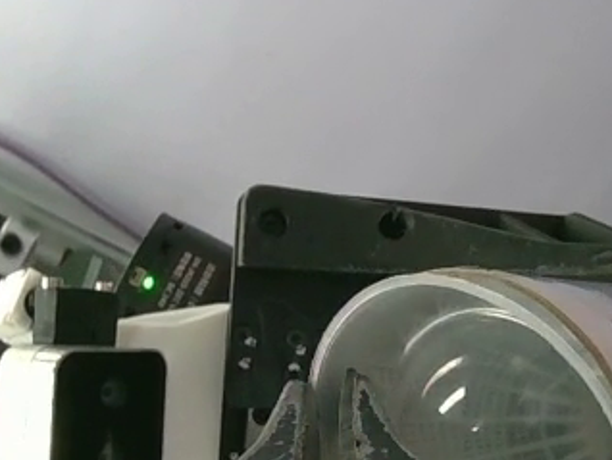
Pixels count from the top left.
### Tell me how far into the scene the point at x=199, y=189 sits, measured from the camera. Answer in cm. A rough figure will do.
76cm

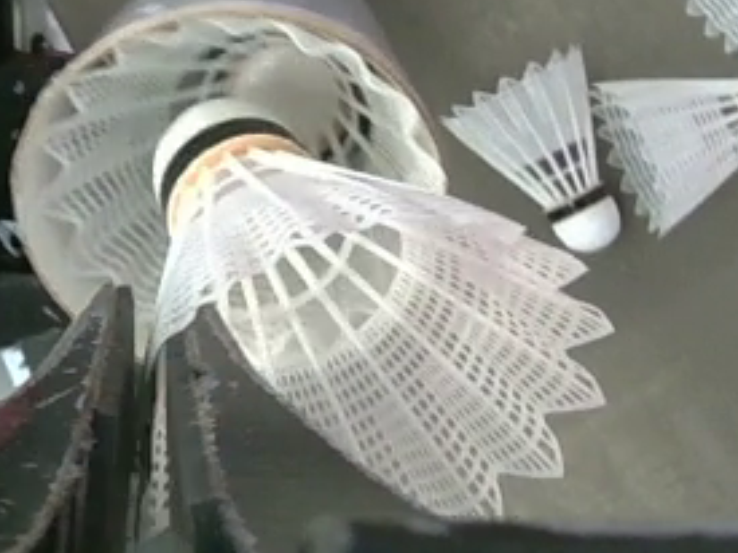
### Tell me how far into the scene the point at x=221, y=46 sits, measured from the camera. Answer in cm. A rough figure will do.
16cm

